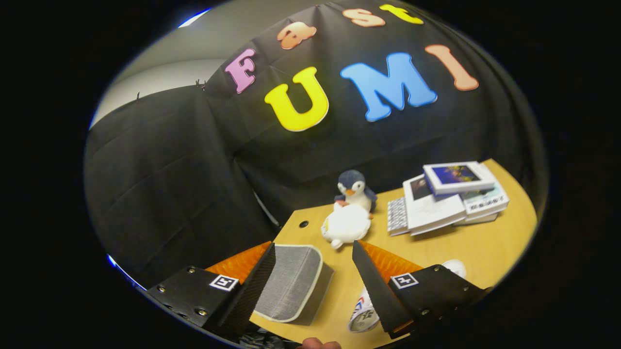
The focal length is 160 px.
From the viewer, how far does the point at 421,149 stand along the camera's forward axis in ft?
1.91

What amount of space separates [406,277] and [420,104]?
0.71 m

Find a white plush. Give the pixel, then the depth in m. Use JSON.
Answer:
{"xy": [345, 223], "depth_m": 0.500}

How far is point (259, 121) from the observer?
83.9cm

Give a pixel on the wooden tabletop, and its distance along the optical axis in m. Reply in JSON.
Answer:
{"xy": [436, 246], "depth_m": 0.307}

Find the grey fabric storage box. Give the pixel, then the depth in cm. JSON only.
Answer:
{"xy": [291, 283], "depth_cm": 25.7}

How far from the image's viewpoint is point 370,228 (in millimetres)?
529

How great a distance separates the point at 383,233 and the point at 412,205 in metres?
0.15

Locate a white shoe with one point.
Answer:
(364, 315)

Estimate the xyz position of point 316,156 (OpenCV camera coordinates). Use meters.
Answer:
(0.006, -0.143, 0.815)

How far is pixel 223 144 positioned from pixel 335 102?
0.89 meters

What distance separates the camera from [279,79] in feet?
2.16

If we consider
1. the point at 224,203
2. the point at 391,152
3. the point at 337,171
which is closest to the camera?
the point at 391,152

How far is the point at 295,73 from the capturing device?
24.13 inches

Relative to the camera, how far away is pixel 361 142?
68.2cm

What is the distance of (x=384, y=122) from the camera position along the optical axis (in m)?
0.60

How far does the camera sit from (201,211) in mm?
816

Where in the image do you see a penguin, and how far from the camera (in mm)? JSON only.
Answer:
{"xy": [356, 190], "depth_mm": 561}

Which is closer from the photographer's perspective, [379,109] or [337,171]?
[379,109]

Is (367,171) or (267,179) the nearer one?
(367,171)

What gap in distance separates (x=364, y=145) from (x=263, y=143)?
0.58 meters

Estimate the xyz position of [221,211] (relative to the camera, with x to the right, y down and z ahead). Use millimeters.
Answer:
(-630, 239, 931)
